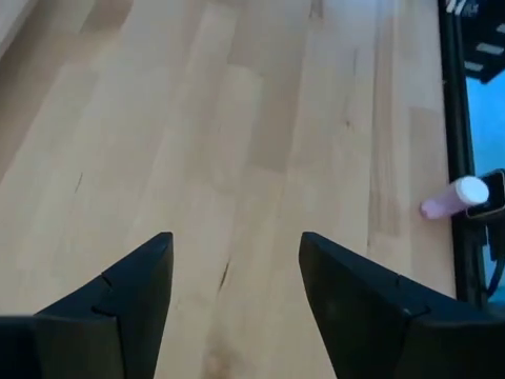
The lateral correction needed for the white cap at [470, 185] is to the right.
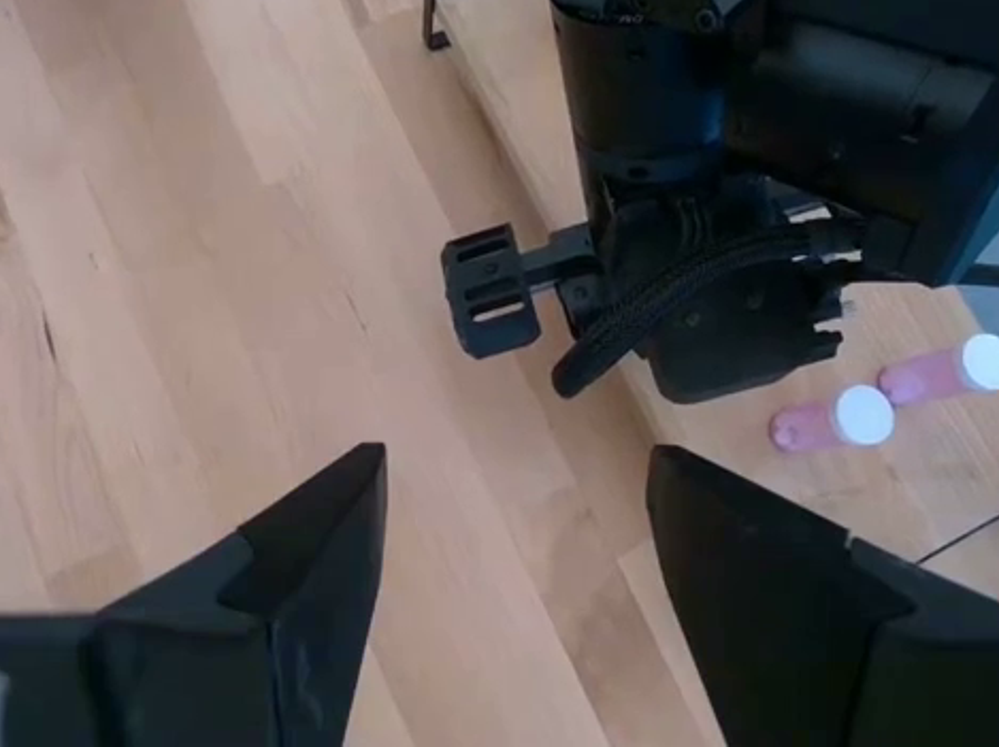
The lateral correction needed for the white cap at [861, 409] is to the right.
